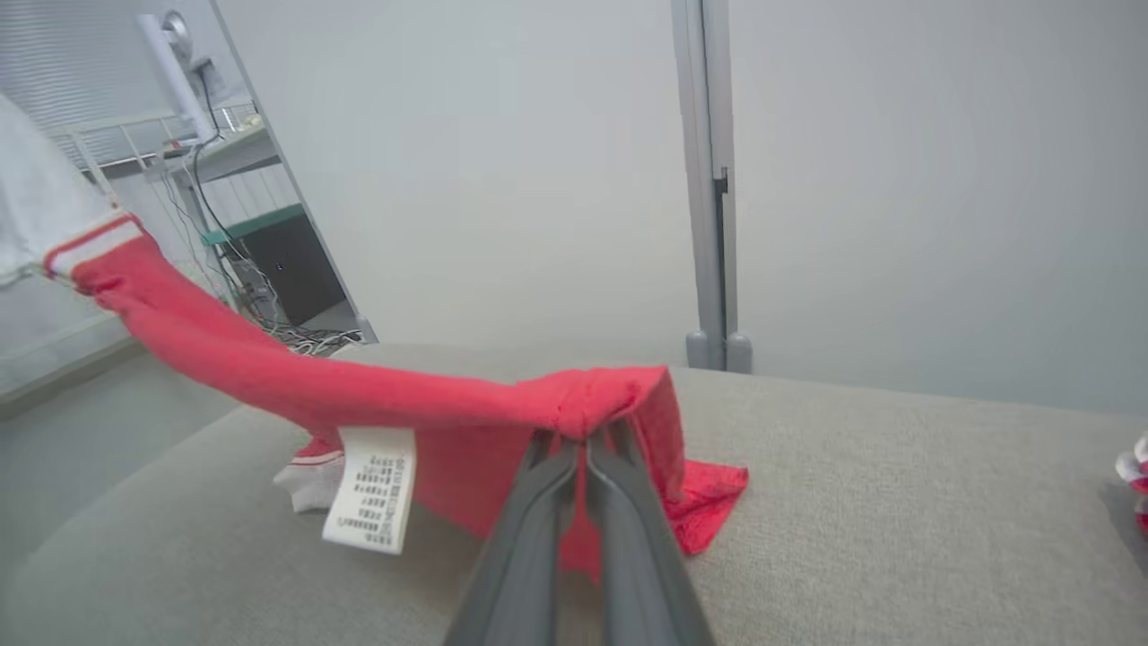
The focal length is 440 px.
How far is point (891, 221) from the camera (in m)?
0.548
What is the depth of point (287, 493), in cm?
38.3
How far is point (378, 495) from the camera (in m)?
0.114
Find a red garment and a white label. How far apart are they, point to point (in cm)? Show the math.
Red garment: at (420, 397), depth ≈ 10.7 cm
White label: at (369, 514), depth ≈ 11.3 cm
Difference in the image plane ≈ 3.4 cm
Depth difference = 11.3 - 10.7 = 0.6 cm
Straight-line distance = sqrt(difference in the image plane^2 + depth difference^2) = sqrt(3.4^2 + 0.6^2) = 3.5 cm
